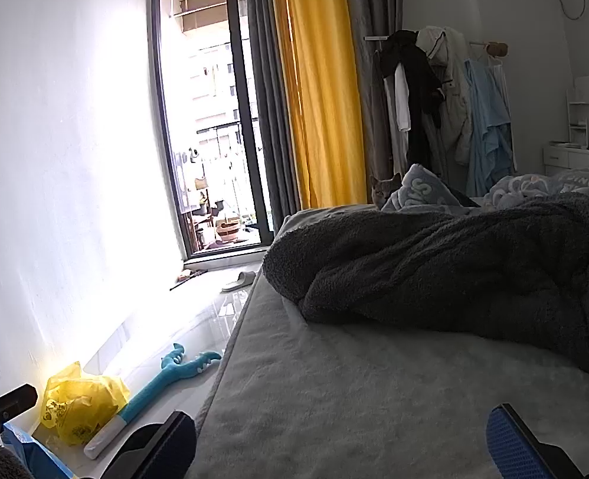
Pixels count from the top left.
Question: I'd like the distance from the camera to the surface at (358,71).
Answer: Approximately 2.031 meters.

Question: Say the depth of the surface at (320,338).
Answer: About 0.503 meters.

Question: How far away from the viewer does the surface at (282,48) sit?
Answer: It's about 1.964 meters away.

